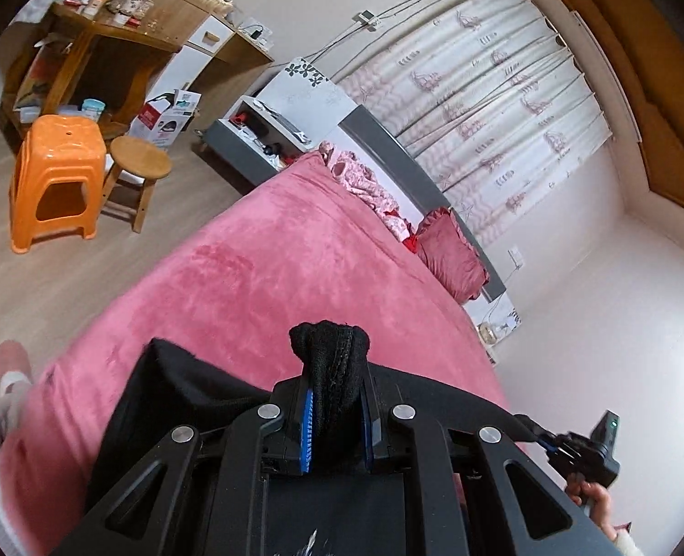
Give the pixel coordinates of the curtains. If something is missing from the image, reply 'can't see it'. (496, 99)
